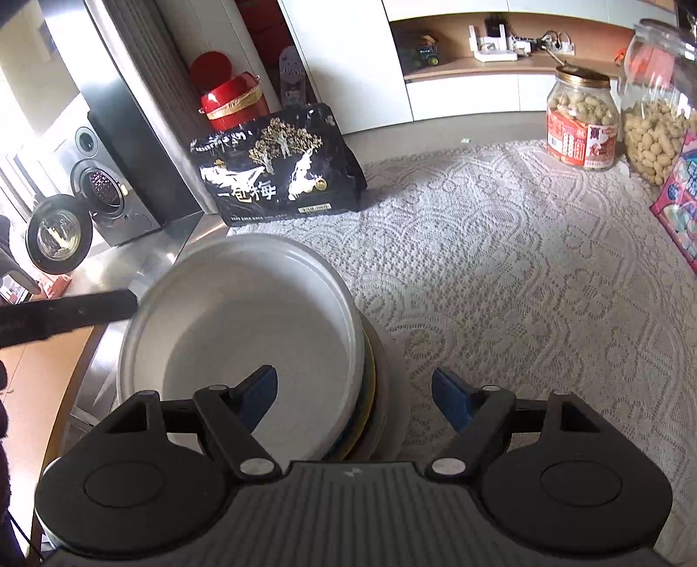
Which is nearer to the camera, would you say: the spot at column 333, row 94 or the spot at column 370, row 35? The spot at column 370, row 35.
Which is nearer to the camera, would you say: the spot at column 370, row 373 or the spot at column 470, row 76? The spot at column 370, row 373.
Which is nearer to the camera, would you say: the spot at column 208, row 105 or the spot at column 322, row 110? The spot at column 322, row 110.
Could you tell me how far apart the spot at column 370, row 373 and the spot at column 208, row 105 really are? Roughly is fine. Around 138 cm.
how far away is the spot at column 592, row 244 from the camera in this shot
Roughly is fine. Around 30 cm.
